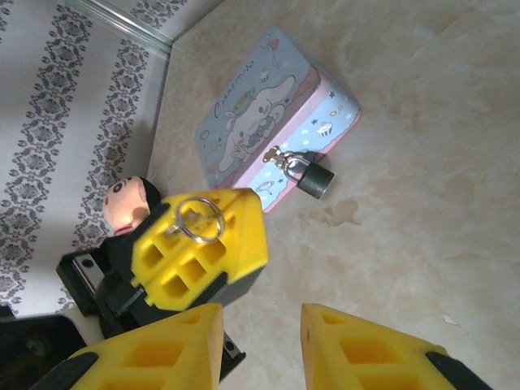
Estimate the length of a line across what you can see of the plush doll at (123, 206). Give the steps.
Actual span ≈ 10.5 cm
Edge pixels: (108, 223), (147, 181)
Apparent span = √((147 - 108)² + (223 - 181)²) = 57 px
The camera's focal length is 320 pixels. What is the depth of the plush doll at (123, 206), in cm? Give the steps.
Distance from the camera = focal length · actual span / apparent span = 320 · 10.5 / 57 = 58.9 cm
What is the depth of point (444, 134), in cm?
26.3
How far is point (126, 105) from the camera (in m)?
0.76
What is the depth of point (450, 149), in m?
0.26
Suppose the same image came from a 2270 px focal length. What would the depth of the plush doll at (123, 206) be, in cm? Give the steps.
Distance from the camera = focal length · actual span / apparent span = 2270 · 10.5 / 57 = 418.2 cm
